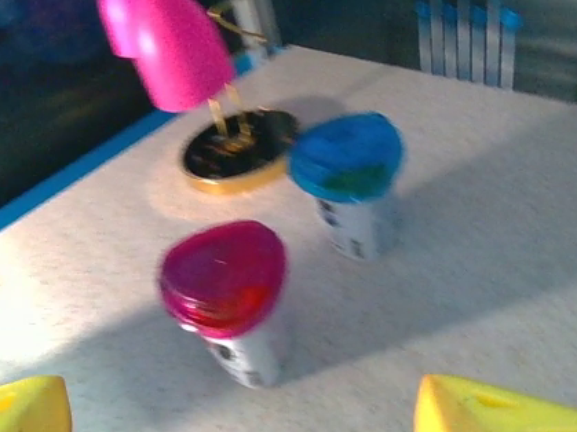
Where in the image can you see a red-lidded pot? Answer in JSON. Answer: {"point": [222, 278]}
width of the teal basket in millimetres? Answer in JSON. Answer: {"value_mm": null}
